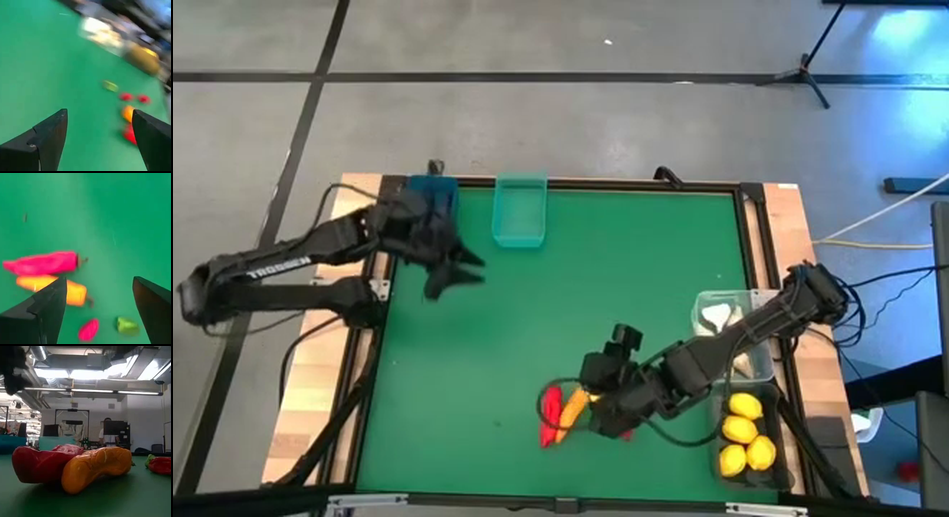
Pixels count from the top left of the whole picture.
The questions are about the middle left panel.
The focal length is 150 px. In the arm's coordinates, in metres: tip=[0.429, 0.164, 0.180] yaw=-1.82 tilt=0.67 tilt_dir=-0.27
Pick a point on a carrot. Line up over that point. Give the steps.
Carrot: at (76, 293)
Where the gripper would land: (89, 298)
Offset right in the image ≈ -0.023 m
Offset up in the image ≈ 0.005 m
Image right, in the arm's axes = (cos(yaw), sin(yaw)) = (cos(-1.82), sin(-1.82)) = (-0.247, -0.969)
Image up, in the arm's axes = (-sin(yaw), cos(yaw)) = (0.969, -0.247)
Move = offset right × image right + offset up × image up = -0.023 × (-0.247, -0.969) + 0.005 × (0.969, -0.247) = (0.011, 0.021) m
New position = tip + move = (0.429, 0.164) + (0.011, 0.021) = (0.440, 0.185) m
Length of the move = √(0.011² + 0.021²) = 0.024 m
Already lined up (within 0.02 m)? 0.024 ≥ 0.02, so no
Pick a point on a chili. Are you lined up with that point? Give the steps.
Chili: at (42, 263)
Where the gripper would land: (89, 298)
Offset right in the image ≈ -0.081 m
Offset up in the image ≈ 0.057 m
Image right, in the arm's axes = (cos(yaw), sin(yaw)) = (cos(-1.82), sin(-1.82)) = (-0.247, -0.969)
Image up, in the arm's axes = (-sin(yaw), cos(yaw)) = (0.969, -0.247)
Move = offset right × image right + offset up × image up = -0.081 × (-0.247, -0.969) + 0.057 × (0.969, -0.247) = (0.075, 0.064) m
New position = tip + move = (0.429, 0.164) + (0.075, 0.064) = (0.504, 0.228) m
Length of the move = √(0.075² + 0.064²) = 0.099 m
Lined up (within 0.02 m)? 0.099 ≥ 0.02, so no
